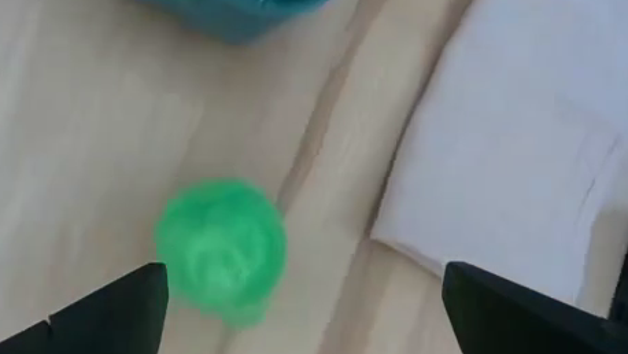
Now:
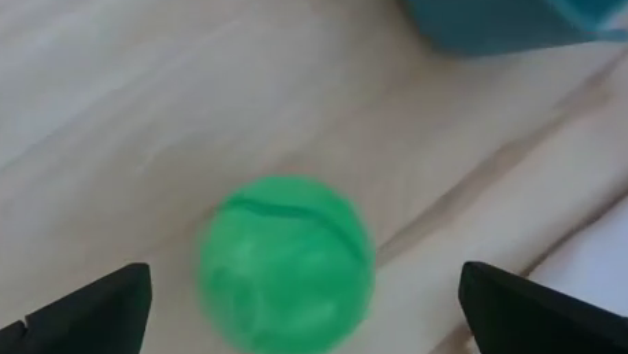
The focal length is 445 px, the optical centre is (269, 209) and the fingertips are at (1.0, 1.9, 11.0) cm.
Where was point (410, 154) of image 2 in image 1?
[259, 123]
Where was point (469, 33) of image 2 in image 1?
[233, 34]
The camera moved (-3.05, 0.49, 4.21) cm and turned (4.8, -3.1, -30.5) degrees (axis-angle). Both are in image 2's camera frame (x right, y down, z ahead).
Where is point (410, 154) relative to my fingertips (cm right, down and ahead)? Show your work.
Same point in image 1: (259, 123)
Lens distortion: small
With the camera's turn undone = (259, 123) rotated by (-4.8, 3.1, 30.5) degrees = (317, 172)
Parallax in x = 317 - 410 = -93 px
Pixels from centre = 317 - 269 = 48 px
Depth = (focal length * move right - pixels from centre * move ahead) / parallax = (445 * (-3.05) - 48 * 4.21) / (-93) = (-1357.25 - 202.08) / (-93) = -1559.33 / (-93) = 16.8 cm
Right of the camera = (x - centre x) * depth / focal length = (410 - 269) * 16.8 / 445 = 5.3 cm
Down from the camera = (y - centre y) * depth / focal length = (154 - 209) * 16.8 / 445 = -2.1 cm
From the fingertips = (right, down, depth) - fingertips = (5.3, -2.1, 16.8) - (1.0, 1.9, 11.0) = (4.3, -4.0, 5.8) cm
Is that point where the fingertips would close? no
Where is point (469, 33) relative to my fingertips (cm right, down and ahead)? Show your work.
Same point in image 1: (233, 34)
Lens distortion: small
With the camera's turn undone = (233, 34) rotated by (-4.8, 3.1, 30.5) degrees = (338, 86)
Parallax in x = 338 - 469 = -131 px
Pixels from centre = 338 - 269 = 69 px
Depth = (focal length * move right - pixels from centre * move ahead) / parallax = (445 * (-3.05) - 69 * 4.21) / (-131) = (-1357.25 - 290.49) / (-131) = -1647.74 / (-131) = 12.6 cm
Right of the camera = (x - centre x) * depth / focal length = (469 - 269) * 12.6 / 445 = 5.7 cm
Down from the camera = (y - centre y) * depth / focal length = (33 - 209) * 12.6 / 445 = -5.0 cm
From the fingertips = (right, down, depth) - fingertips = (5.7, -5.0, 12.6) - (1.0, 1.9, 11.0) = (4.7, -6.9, 1.6) cm
Is that point where the fingertips would close? no
